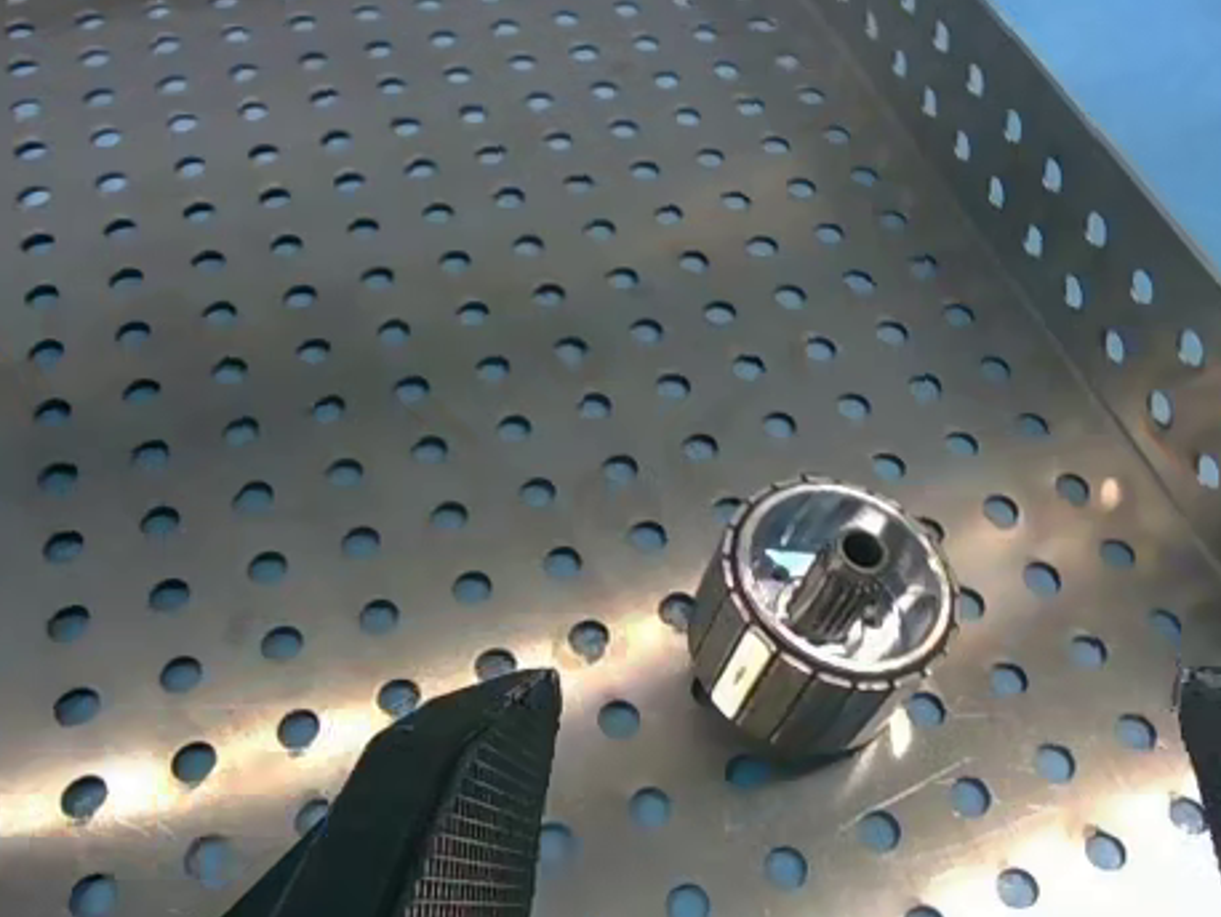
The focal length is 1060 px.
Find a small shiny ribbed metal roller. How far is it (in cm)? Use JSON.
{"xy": [822, 619], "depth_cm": 15.8}
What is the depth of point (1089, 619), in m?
0.192
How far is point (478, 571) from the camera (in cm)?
19.1
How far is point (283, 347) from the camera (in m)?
0.216
